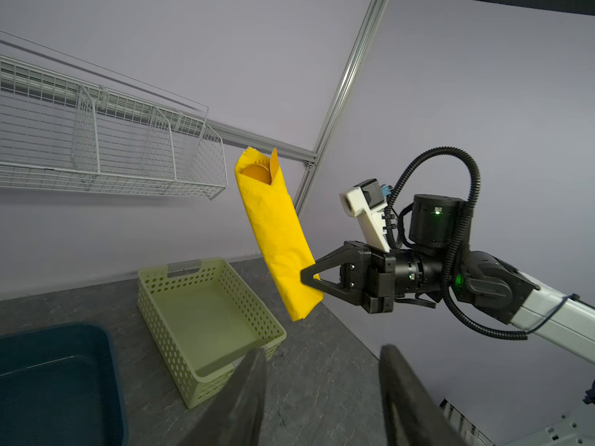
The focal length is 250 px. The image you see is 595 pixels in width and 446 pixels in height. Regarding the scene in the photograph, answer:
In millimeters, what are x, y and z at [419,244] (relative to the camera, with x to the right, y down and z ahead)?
(162, 26, 320)

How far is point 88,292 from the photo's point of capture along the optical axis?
1.913 feet

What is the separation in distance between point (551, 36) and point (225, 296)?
99.9 centimetres

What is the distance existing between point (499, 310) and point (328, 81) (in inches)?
30.44

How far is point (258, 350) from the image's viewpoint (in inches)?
3.35

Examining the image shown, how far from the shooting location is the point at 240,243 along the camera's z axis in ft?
2.99

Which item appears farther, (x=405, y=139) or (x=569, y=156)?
(x=405, y=139)

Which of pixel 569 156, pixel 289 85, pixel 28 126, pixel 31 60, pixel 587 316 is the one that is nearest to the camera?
pixel 587 316

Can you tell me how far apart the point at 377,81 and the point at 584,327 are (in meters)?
0.76

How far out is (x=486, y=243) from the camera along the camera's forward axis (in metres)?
0.61

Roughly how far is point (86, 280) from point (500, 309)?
2.611 feet

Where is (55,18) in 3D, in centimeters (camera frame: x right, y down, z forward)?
(-36.1, -28.8, 40.5)

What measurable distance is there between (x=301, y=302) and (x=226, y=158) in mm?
515

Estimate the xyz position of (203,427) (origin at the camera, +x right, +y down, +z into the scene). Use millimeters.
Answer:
(-21, 43, 58)

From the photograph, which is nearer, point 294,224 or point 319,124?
point 294,224

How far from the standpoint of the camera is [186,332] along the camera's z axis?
1.894ft

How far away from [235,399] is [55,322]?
0.63 meters

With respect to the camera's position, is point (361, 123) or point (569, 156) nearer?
point (569, 156)

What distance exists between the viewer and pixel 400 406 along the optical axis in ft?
0.22

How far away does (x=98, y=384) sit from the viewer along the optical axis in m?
0.44

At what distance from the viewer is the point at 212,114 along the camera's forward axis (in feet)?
2.05

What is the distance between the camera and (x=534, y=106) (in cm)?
54.6

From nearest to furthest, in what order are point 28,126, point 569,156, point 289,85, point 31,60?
point 31,60 < point 28,126 < point 569,156 < point 289,85
